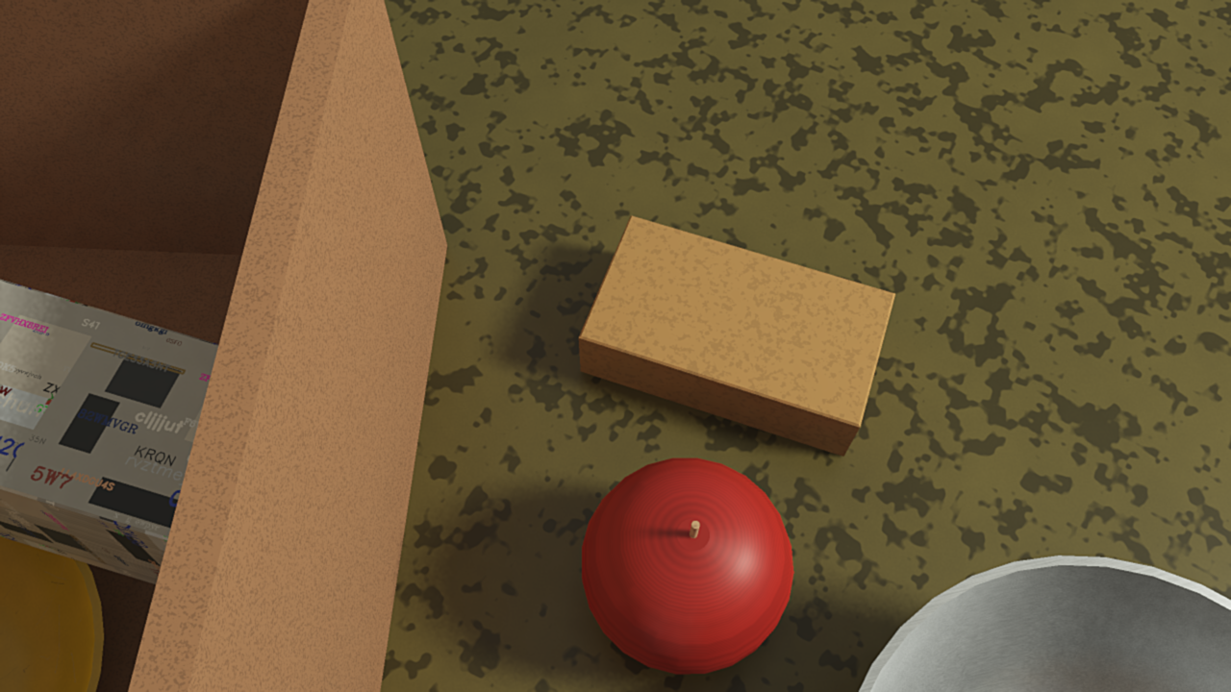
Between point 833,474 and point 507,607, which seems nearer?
point 507,607

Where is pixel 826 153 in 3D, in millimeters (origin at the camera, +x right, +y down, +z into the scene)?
(100, -92, 480)

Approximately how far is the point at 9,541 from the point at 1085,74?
519mm

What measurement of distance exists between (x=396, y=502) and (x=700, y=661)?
12.8 centimetres

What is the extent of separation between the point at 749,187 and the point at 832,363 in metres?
0.11

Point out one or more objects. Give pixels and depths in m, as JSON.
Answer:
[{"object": "box", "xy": [737, 334], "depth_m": 0.398}]

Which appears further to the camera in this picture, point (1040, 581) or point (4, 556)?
point (4, 556)

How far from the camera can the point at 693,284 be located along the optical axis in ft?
1.34

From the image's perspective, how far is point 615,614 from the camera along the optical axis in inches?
12.93

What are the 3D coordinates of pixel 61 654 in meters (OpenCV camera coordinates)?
(-0.198, 0.110, 0.360)

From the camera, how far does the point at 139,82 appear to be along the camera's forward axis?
351 mm

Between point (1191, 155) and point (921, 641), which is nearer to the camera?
point (921, 641)

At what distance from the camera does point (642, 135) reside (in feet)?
1.59

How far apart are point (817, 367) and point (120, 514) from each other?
0.25 m

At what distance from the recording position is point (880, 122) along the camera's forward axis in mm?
489

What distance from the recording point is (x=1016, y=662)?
0.35m

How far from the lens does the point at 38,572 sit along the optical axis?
370mm

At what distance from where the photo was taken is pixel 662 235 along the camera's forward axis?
42.0 centimetres
